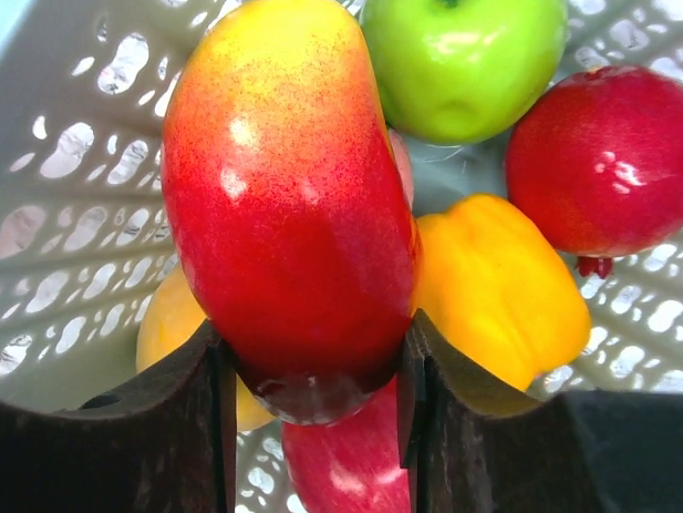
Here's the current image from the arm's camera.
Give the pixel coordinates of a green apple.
(x=463, y=59)

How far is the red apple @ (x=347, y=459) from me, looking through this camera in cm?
Estimated at 14.9 centimetres.

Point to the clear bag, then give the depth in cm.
I can't tell, because I don't see any clear bag.

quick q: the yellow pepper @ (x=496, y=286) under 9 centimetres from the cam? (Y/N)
N

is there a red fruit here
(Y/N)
Y

